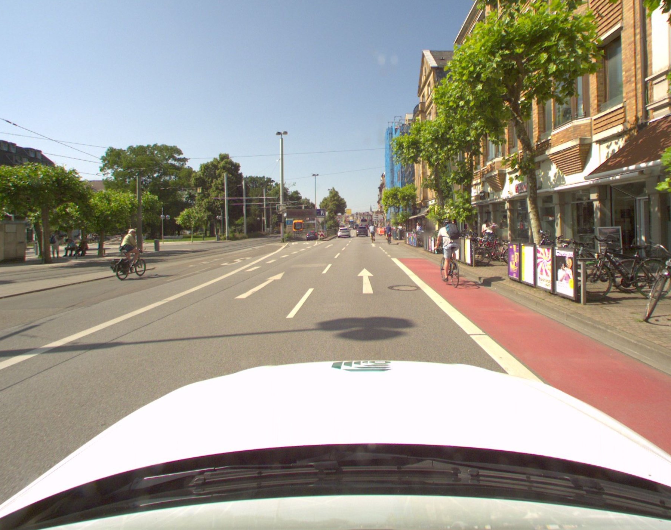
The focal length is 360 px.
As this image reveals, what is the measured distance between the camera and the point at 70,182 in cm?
2161

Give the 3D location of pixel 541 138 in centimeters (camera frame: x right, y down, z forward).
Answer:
(949, -569, 1556)

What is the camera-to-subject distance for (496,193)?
68.9ft

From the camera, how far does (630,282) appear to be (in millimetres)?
6417

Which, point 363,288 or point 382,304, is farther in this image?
point 363,288

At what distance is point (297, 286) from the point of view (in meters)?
10.4

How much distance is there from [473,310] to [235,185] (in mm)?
62618

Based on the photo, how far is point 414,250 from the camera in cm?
2232

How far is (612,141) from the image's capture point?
1105 centimetres

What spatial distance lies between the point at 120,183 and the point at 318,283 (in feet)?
243

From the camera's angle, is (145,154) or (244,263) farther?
(145,154)

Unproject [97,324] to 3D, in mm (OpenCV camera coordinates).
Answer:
(-4305, 1032, 7047)

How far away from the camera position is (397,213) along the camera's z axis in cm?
4847

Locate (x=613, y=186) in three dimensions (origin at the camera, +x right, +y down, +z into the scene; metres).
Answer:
(9.38, -2.60, 11.45)

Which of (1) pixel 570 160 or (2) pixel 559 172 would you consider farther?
(2) pixel 559 172

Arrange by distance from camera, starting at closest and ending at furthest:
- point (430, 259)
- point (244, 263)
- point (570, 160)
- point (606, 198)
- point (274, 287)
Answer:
point (274, 287) → point (606, 198) → point (570, 160) → point (430, 259) → point (244, 263)

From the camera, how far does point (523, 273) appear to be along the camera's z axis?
8478 mm

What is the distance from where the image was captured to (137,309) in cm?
821

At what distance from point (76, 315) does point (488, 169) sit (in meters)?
20.7

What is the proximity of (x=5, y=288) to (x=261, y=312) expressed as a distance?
1145 cm

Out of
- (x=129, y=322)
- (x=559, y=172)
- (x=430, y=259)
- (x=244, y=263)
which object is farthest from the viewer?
(x=244, y=263)

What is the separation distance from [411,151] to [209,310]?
54.1 feet

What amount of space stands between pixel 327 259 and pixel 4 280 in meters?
13.4
